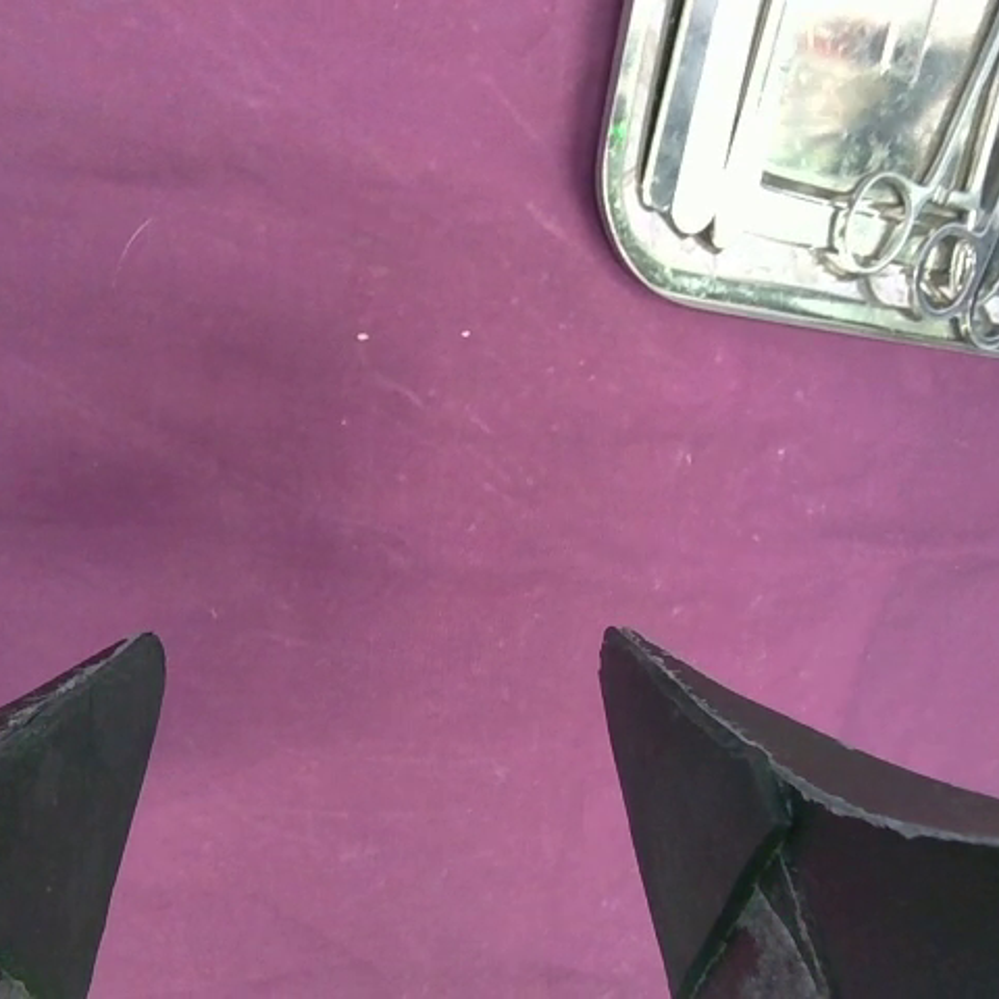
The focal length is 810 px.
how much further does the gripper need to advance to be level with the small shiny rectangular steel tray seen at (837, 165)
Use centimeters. 13.9 centimetres.
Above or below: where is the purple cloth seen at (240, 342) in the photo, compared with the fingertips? Above.
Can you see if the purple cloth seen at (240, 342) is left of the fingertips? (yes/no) Yes.
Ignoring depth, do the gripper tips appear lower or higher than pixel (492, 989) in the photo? Higher.
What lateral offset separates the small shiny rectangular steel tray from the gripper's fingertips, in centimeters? Right: 12.4 centimetres.
